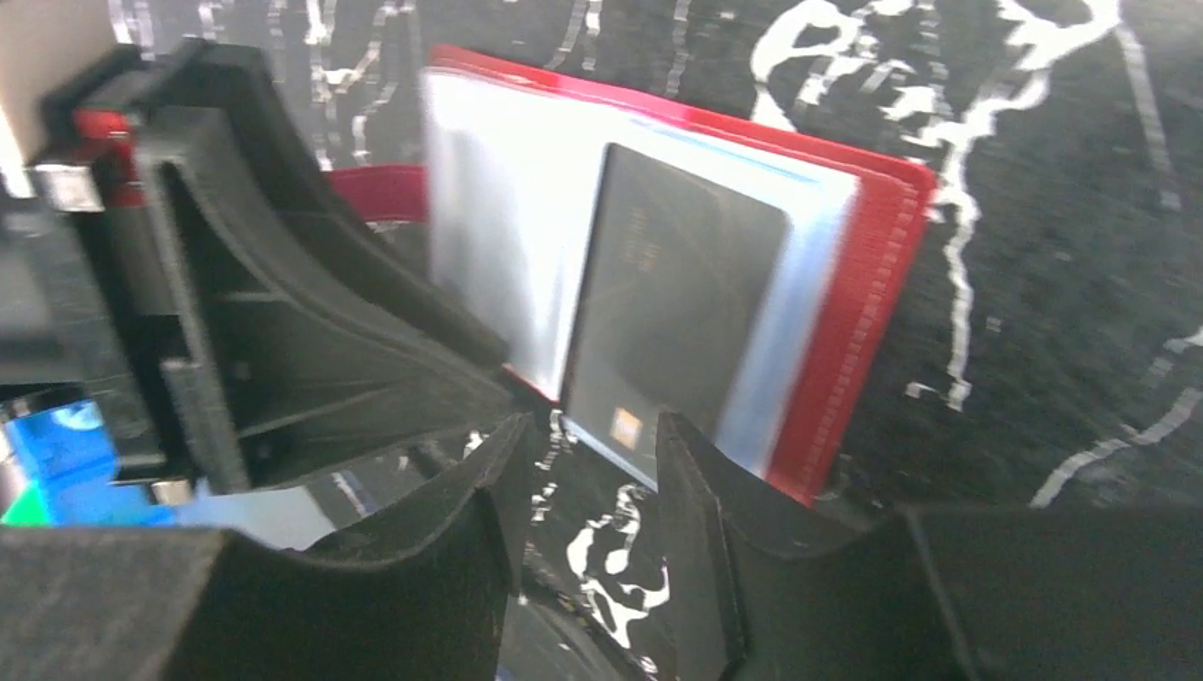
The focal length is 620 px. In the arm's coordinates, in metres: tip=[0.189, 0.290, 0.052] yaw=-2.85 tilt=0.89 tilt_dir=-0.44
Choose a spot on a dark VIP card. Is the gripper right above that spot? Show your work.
Dark VIP card: at (687, 240)
Spot straight below the gripper: (667, 390)
Error right in the image ≈ 0.004 m
Error up in the image ≈ 0.043 m
Image right, in the arm's axes = (cos(yaw), sin(yaw)) = (cos(-2.85), sin(-2.85)) = (-0.958, -0.287)
Image up, in the arm's axes = (-sin(yaw), cos(yaw)) = (0.287, -0.958)
Move = error right × image right + error up × image up = 0.004 × (-0.958, -0.287) + 0.043 × (0.287, -0.958) = (0.009, -0.042) m
Target = tip + move = (0.189, 0.290) + (0.009, -0.042) = (0.198, 0.248) m
Length of the move = √(0.009² + (-0.042)²) = 0.043 m
Lined up (within 0.02 m)? 0.043 ≥ 0.02, so no
